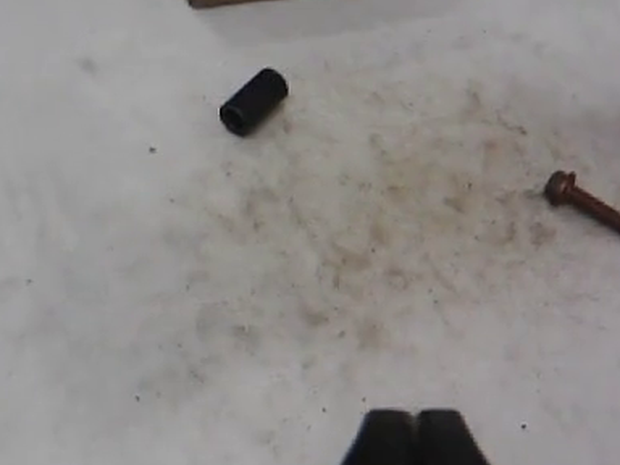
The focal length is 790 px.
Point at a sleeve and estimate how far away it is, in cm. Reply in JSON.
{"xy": [251, 102], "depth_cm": 38.4}
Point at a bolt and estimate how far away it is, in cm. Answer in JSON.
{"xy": [607, 212], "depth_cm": 42.8}
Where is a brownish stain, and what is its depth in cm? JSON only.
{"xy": [396, 202], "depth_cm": 39.9}
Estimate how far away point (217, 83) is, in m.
0.40
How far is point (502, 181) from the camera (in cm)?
42.9
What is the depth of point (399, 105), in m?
0.43
